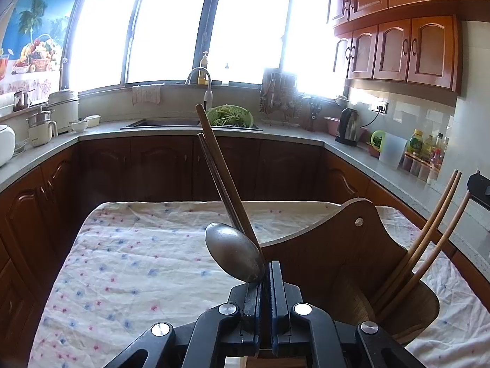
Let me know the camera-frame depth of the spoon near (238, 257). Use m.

about 0.098 m

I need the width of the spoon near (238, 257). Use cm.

about 1.9 cm

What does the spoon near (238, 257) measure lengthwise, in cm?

about 3.7 cm

